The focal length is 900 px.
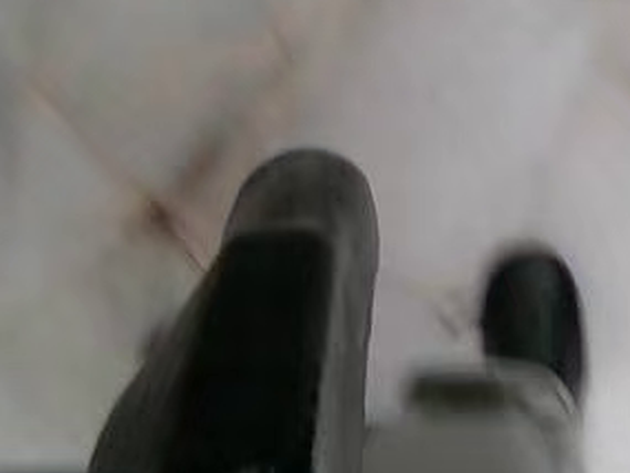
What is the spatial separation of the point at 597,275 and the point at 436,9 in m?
0.222

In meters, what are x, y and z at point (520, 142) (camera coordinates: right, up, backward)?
(0.147, 0.067, -0.625)

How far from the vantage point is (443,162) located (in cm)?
64.0

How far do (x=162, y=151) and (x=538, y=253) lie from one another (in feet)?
0.948

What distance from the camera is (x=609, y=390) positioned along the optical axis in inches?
24.27

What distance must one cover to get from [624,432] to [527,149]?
0.208 m

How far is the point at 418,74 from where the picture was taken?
0.640 metres

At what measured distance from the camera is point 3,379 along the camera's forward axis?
29.65 inches

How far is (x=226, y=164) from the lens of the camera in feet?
2.219

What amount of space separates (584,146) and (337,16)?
0.668 ft

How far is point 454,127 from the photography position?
636mm

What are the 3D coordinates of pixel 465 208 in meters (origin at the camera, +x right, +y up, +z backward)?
(0.109, 0.020, -0.638)

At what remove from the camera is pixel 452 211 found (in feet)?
2.101

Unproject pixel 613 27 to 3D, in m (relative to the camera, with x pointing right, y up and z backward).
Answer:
(0.210, 0.147, -0.601)

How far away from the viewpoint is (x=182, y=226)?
687 mm

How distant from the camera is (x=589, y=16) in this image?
23.84 inches
